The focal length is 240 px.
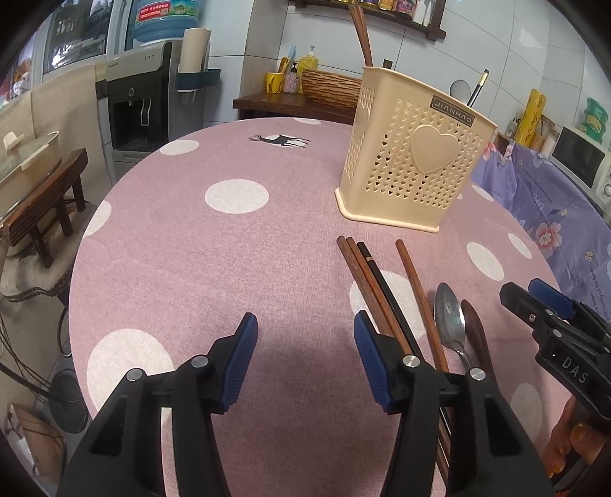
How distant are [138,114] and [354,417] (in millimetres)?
990

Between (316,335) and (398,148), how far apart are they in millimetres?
171

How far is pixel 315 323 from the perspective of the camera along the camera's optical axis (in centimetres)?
15.3

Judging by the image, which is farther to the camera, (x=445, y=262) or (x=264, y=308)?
(x=445, y=262)

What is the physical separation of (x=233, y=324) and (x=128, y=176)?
272mm

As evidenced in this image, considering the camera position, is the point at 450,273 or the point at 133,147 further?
the point at 133,147

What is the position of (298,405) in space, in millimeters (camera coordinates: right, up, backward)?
(-4, -83, -113)

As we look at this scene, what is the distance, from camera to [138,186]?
0.229m

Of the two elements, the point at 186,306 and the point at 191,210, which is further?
the point at 191,210

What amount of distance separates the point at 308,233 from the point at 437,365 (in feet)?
0.514

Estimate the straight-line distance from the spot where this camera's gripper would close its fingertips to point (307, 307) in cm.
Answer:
2.9

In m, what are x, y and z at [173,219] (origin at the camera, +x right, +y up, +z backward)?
(-0.129, 0.036, -0.199)

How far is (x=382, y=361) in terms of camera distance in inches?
3.12

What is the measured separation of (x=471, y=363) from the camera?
139 mm

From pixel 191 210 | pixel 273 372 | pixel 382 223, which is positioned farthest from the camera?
pixel 382 223

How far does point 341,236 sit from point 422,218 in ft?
0.368

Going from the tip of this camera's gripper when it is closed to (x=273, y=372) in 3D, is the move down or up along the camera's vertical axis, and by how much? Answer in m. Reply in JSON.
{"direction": "down", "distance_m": 0.033}

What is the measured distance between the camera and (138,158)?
0.666m

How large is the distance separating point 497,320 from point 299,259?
21.4 cm

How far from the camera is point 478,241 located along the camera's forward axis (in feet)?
0.906

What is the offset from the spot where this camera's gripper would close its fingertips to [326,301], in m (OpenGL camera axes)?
(0.015, 0.003, -0.036)

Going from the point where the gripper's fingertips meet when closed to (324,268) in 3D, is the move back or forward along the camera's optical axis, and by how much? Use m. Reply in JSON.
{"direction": "forward", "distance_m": 0.058}

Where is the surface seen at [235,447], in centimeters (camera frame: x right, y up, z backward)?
(-3.7, -10.0, -8.9)

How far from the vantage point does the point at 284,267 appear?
183 millimetres

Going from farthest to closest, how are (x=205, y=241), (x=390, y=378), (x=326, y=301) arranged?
(x=205, y=241), (x=326, y=301), (x=390, y=378)

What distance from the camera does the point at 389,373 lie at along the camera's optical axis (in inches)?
2.85

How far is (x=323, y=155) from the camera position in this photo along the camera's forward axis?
361mm
